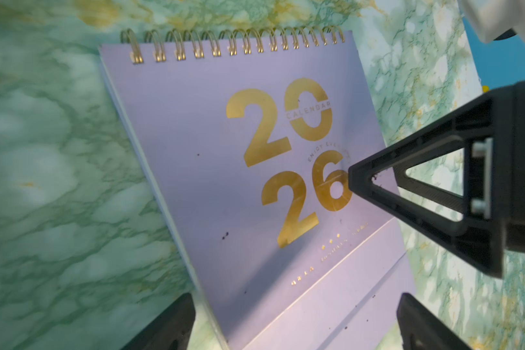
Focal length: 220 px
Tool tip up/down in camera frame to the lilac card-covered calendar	Up.
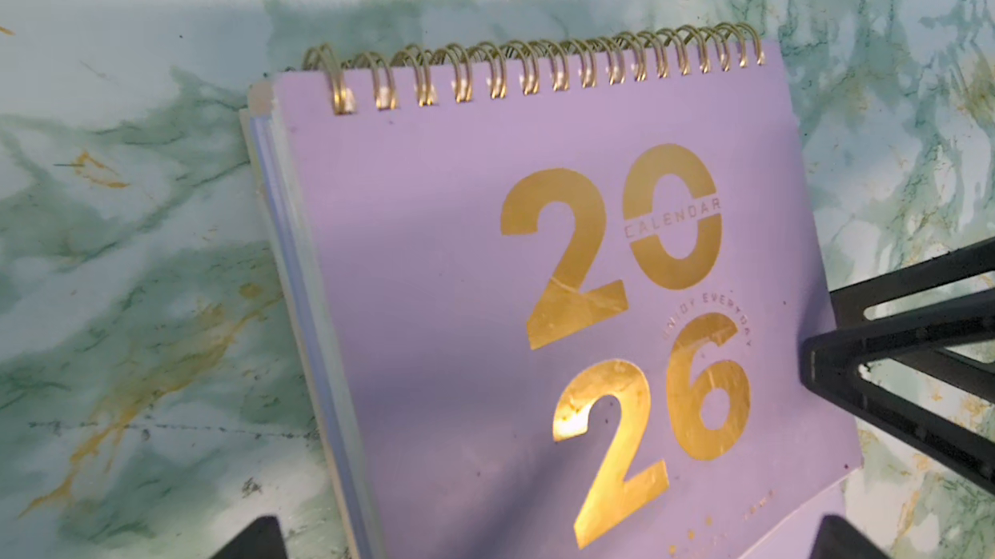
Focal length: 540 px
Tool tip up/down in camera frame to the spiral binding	Up.
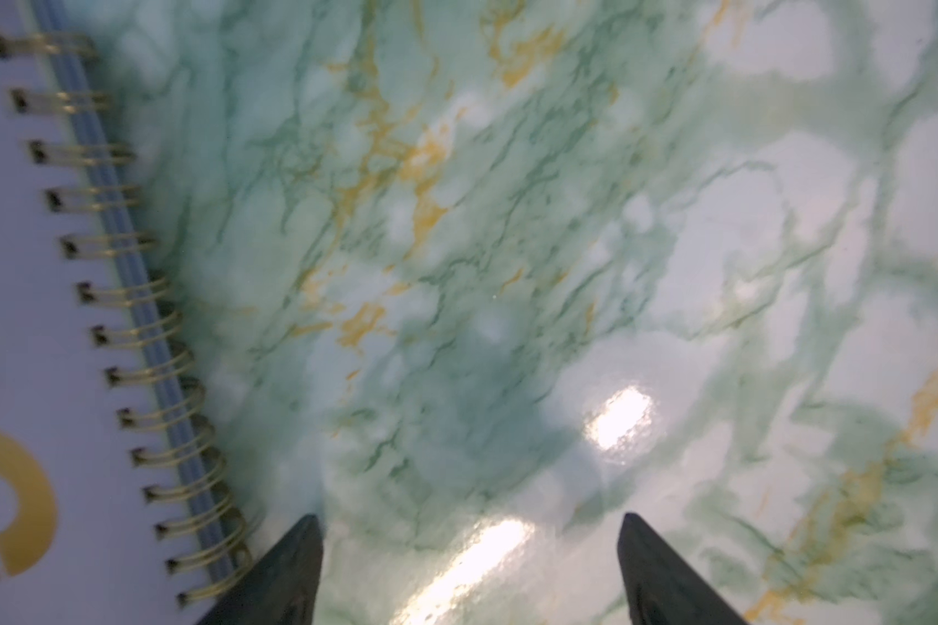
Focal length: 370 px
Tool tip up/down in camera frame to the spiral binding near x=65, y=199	Up.
